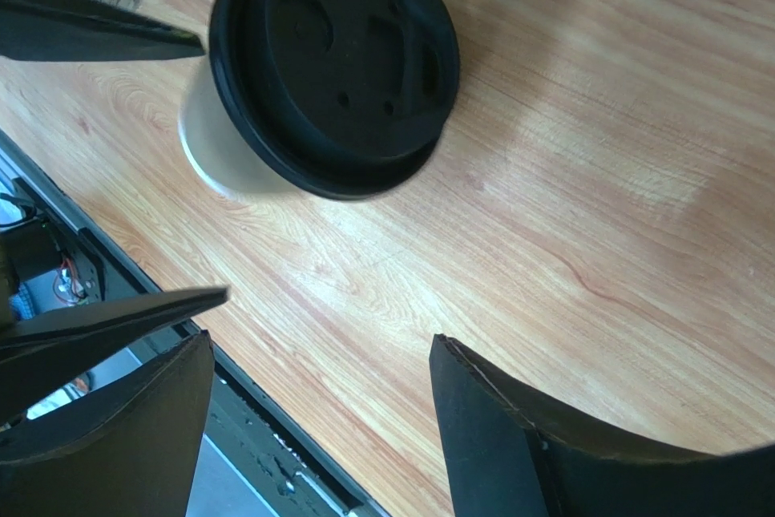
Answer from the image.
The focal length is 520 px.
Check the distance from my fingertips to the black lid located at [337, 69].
8.3 centimetres

